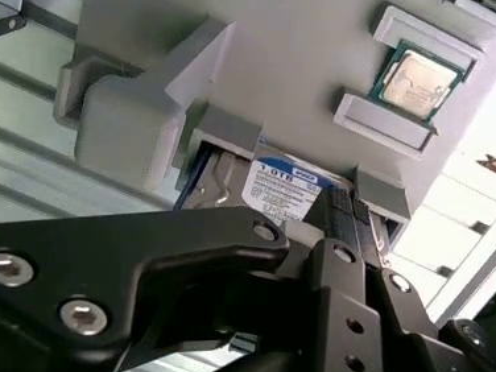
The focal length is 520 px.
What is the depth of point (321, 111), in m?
0.296
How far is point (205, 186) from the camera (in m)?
0.238
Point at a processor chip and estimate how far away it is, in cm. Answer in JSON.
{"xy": [420, 83], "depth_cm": 27.6}
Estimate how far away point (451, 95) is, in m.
0.286
